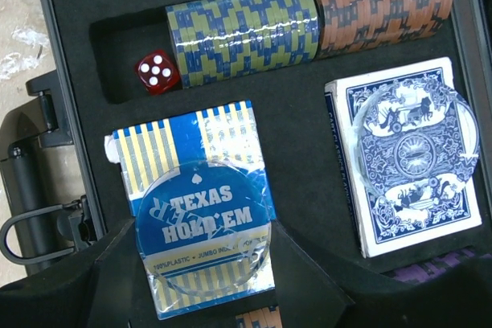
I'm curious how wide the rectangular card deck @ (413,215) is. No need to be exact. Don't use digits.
seven centimetres
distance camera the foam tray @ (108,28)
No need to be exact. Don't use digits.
seventeen centimetres
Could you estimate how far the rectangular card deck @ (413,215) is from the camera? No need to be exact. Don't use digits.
eighteen centimetres
